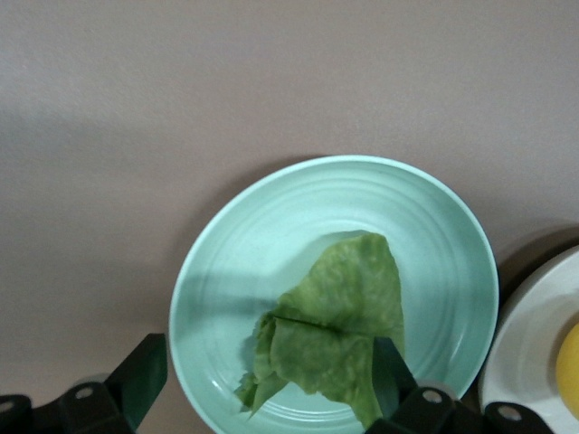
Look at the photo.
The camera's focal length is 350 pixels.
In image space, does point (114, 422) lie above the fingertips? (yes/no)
No.
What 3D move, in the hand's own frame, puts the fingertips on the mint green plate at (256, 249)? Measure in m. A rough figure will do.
It's 0.01 m to the left, 0.04 m up and 0.04 m forward in the gripper's frame.
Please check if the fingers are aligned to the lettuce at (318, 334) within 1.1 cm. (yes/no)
no
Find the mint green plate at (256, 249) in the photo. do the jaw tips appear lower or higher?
In the photo, the jaw tips appear lower than the mint green plate at (256, 249).
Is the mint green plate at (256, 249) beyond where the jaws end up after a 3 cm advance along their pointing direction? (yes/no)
yes
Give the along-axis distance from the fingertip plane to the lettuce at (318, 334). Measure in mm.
That'd be 42 mm.
